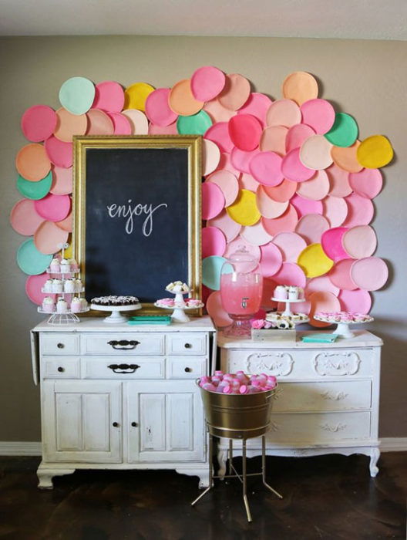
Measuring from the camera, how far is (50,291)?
108 inches

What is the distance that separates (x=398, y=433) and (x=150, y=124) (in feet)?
8.15

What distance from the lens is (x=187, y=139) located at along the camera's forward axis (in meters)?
2.99

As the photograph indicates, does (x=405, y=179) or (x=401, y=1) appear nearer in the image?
(x=401, y=1)

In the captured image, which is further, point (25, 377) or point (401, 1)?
point (25, 377)

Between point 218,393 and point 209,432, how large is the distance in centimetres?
26

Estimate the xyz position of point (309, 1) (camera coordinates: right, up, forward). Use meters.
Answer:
(0.55, 1.39, 2.57)

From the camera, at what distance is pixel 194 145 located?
9.82 feet

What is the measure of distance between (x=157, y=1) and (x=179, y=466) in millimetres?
2460

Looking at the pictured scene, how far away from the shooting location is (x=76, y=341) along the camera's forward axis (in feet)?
8.73

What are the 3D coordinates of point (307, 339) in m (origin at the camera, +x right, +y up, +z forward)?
(0.58, -0.39, 2.76)

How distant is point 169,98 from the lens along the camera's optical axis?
298cm

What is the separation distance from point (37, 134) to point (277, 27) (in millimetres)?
1558

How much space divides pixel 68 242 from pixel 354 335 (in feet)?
5.91

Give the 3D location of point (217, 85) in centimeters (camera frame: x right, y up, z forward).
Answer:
(9, 111, 299)

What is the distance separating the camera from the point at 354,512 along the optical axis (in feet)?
8.07

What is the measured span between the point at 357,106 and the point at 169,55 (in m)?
1.19

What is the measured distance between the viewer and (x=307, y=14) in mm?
2727

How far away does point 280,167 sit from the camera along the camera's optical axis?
3023 millimetres

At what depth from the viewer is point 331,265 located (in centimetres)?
306

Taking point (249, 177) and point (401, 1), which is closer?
point (401, 1)
